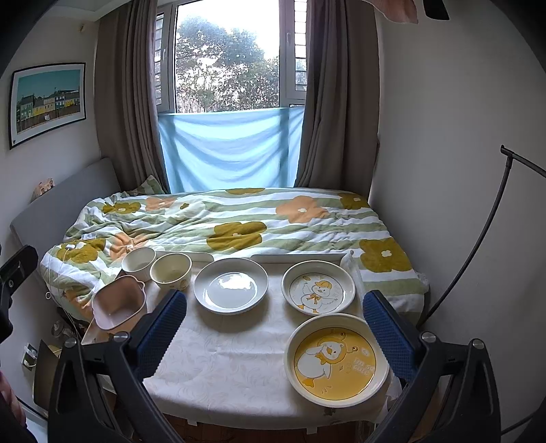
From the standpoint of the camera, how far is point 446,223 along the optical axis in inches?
25.02

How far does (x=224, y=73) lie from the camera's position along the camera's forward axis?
1.199 m

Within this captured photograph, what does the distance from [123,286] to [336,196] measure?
1.259 m

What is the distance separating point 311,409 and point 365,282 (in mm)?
565

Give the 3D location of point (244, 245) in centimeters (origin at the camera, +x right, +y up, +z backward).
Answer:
(-12.8, -5.9, -91.5)

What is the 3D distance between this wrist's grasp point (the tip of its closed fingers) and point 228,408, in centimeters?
28.9

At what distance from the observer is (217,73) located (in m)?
1.194

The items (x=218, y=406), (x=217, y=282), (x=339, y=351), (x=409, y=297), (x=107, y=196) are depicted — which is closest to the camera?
(x=218, y=406)

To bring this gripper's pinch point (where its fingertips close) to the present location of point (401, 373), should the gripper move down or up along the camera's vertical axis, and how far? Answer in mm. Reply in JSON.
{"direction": "down", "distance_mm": 27}

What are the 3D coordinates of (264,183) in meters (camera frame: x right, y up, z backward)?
(-0.067, 0.389, -1.637)

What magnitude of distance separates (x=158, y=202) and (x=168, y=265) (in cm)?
95.7

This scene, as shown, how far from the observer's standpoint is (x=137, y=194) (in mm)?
1416

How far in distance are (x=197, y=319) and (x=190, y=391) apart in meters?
0.166

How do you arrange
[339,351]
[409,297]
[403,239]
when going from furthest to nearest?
[403,239] → [409,297] → [339,351]

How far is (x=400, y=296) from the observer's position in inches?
25.70

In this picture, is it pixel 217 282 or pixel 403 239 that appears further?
pixel 403 239

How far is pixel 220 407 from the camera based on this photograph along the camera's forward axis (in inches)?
9.73

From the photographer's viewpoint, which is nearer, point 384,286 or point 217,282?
point 217,282

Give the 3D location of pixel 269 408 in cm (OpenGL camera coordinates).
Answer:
(-0.7, -28.5, -25.0)

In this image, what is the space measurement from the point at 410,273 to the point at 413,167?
1.743 feet

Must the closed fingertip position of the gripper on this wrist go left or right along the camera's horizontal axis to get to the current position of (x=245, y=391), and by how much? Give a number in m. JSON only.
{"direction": "left", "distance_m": 0.048}

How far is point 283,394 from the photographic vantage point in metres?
0.273

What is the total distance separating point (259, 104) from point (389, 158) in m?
0.989

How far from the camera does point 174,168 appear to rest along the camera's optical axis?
1515 mm

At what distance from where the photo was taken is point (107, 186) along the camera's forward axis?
47.85 inches

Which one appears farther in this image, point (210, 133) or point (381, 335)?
point (210, 133)

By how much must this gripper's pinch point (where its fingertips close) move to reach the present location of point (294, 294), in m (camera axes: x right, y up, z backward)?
(0.048, -0.108, -0.342)
